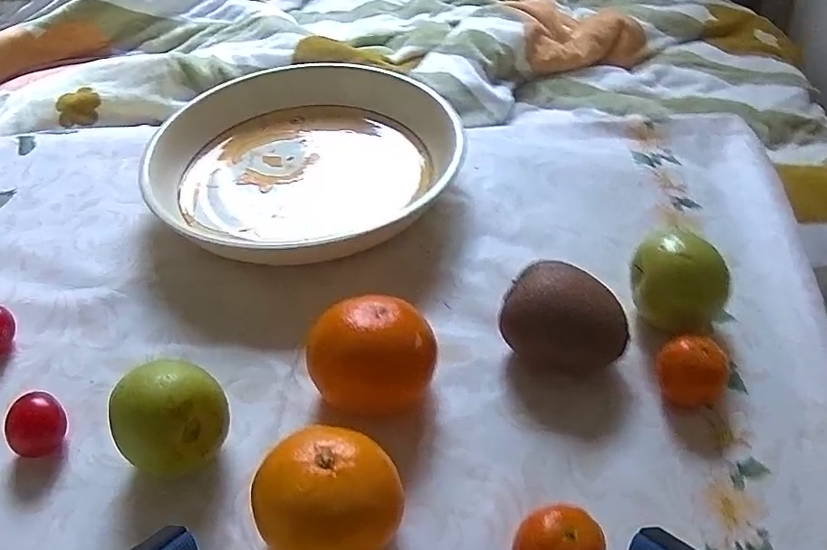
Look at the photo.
Straight-line distance, the kiwi at (x=562, y=317) to the white bowl at (x=310, y=162): 0.205 metres.
Side to side, the width of the kiwi is about 0.061 metres.
Of the kiwi and the white bowl, the shallower in depth is the kiwi.
